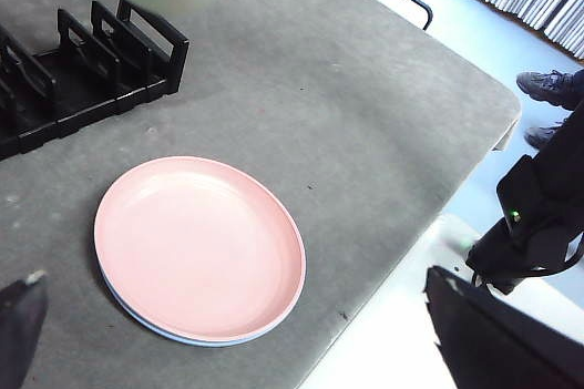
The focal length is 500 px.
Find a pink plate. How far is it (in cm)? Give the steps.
Pixel: (201, 254)
Endpoints: (99, 209), (300, 290)
Apparent size = sqrt((300 - 99)^2 + (290 - 209)^2) = 217 px
Physical size ≈ 19.9 cm
Distance = focal length * physical size / apparent size = 500 * 19.9 / 217 = 45.9 cm
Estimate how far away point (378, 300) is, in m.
0.524
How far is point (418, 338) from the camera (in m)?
0.508
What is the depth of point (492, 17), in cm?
318.3
